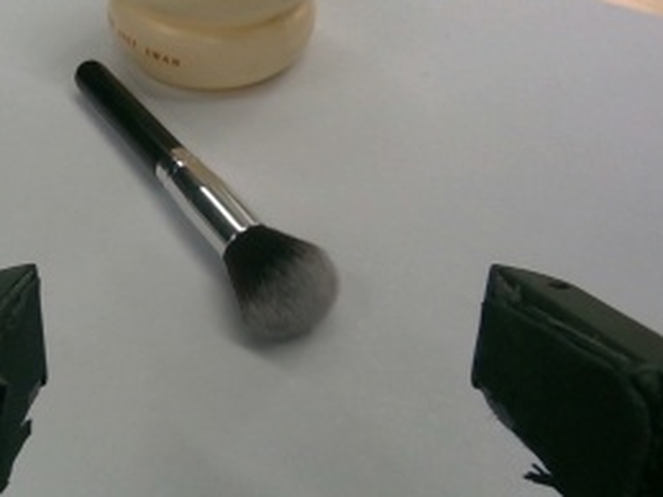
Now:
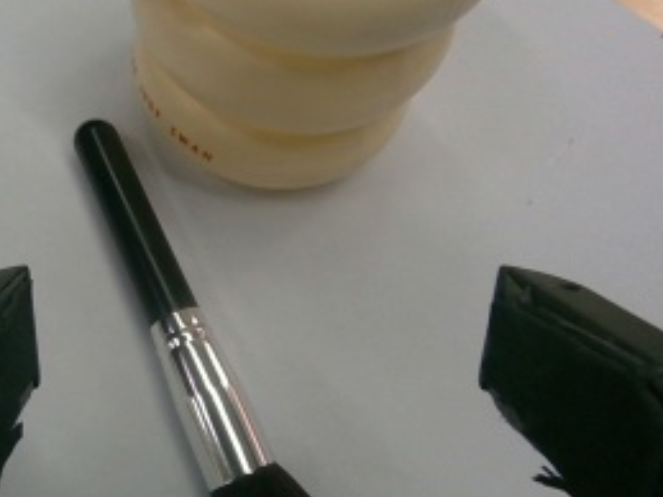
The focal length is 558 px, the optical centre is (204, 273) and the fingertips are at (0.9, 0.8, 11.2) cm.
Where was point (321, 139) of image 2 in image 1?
[265, 25]
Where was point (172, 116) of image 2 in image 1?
[145, 40]
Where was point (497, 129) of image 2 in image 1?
[390, 35]
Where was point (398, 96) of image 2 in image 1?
out of view
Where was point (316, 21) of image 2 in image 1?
out of view
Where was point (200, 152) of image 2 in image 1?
[170, 61]
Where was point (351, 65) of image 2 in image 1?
out of view
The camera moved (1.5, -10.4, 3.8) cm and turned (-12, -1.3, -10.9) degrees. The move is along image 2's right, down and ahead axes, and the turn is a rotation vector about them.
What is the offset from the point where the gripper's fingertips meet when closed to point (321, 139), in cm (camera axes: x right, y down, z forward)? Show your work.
Same point in image 1: (265, 25)
Lens distortion: small
Without the rotation = (265, 25) rotated by (12, 1.3, 10.9) degrees = (350, -112)
Shift in y = -112 − 139 = -251 px
Pixels from centre = -112 − 273 = -385 px
Depth = (focal length × move down − pixels from centre × move ahead) ÷ shift = (558 × (-10.4) − (-385) × 3.8) ÷ (-251) = (-5803.2 − (-1463)) ÷ (-251) = -4340.2 ÷ (-251) = 17.3 cm
Right of the camera = (x − centre x) × depth ÷ focal length = (321 − 204) × 17.3 ÷ 558 = 3.6 cm
Down from the camera = (y − centre y) × depth ÷ focal length = (139 − 273) × 17.3 ÷ 558 = -4.2 cm
From the fingertips = (right, down, depth) − fingertips = (3.6, -4.2, 17.3) − (0.9, 0.8, 11.2) = (2.7, -5.0, 6.1) cm
Between the fingers? no
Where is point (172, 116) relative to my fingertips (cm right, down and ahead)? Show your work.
Same point in image 1: (145, 40)
Lens distortion: small
Without the rotation = (145, 40) rotated by (12, 1.3, 10.9) degrees = (214, -119)
Shift in y = -119 − 116 = -235 px
Pixels from centre = -119 − 273 = -392 px
Depth = (focal length × move down − pixels from centre × move ahead) ÷ shift = (558 × (-10.4) − (-392) × 3.8) ÷ (-235) = (-5803.2 − (-1489.6)) ÷ (-235) = -4313.6 ÷ (-235) = 18.4 cm
Right of the camera = (x − centre x) × depth ÷ focal length = (172 − 204) × 18.4 ÷ 558 = -1.1 cm
Down from the camera = (y − centre y) × depth ÷ focal length = (116 − 273) × 18.4 ÷ 558 = -5.2 cm
From the fingertips = (right, down, depth) − fingertips = (-1.1, -5.2, 18.4) − (0.9, 0.8, 11.2) = (-2.0, -6.0, 7.2) cm
Between the fingers? no
